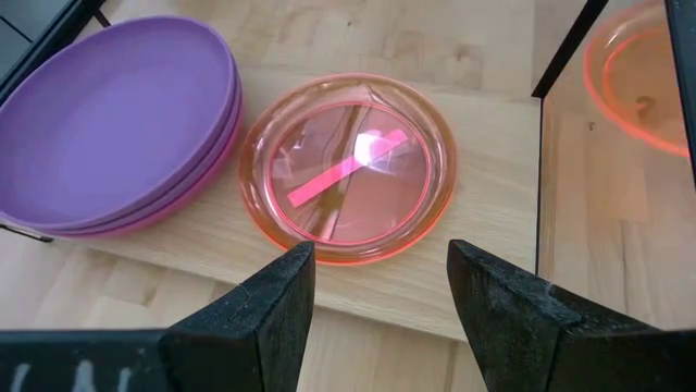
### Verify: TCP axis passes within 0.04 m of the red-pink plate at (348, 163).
yes

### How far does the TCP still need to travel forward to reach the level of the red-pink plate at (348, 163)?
0.164 m

